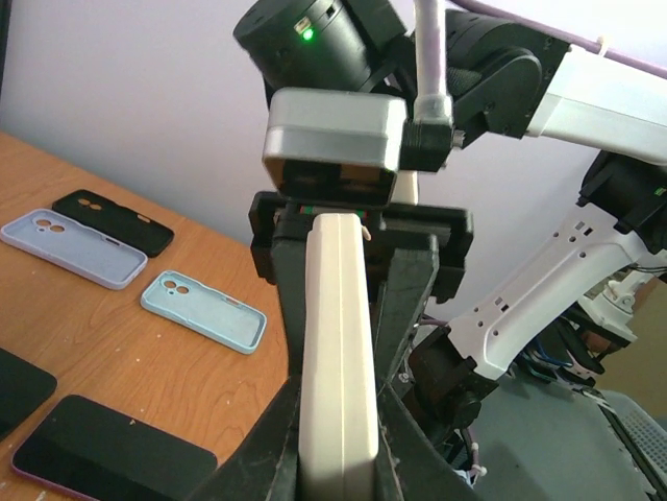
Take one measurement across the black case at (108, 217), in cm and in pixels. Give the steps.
True span ≈ 15.5 cm
Endpoints: (64, 196), (166, 245)
Span in pixels = √((166 - 64)² + (245 - 196)²) = 113 px
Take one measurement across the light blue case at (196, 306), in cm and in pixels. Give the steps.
True span ≈ 15.6 cm
Endpoints: (150, 285), (261, 336)
Span in pixels = √((261 - 150)² + (336 - 285)²) = 122 px
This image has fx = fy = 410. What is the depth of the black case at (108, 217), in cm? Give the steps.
Distance = focal length · true span / span in pixels = 410 · 15.5 / 113 = 56.2 cm
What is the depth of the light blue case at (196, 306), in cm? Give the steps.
Distance = focal length · true span / span in pixels = 410 · 15.6 / 122 = 52.4 cm
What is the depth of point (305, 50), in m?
0.188
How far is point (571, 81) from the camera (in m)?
0.243
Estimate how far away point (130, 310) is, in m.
0.471
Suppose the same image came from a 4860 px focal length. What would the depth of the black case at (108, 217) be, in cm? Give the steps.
Distance = focal length · true span / span in pixels = 4860 · 15.5 / 113 = 666.6 cm
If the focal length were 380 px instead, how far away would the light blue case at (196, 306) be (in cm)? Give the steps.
Distance = focal length · true span / span in pixels = 380 · 15.6 / 122 = 48.6 cm
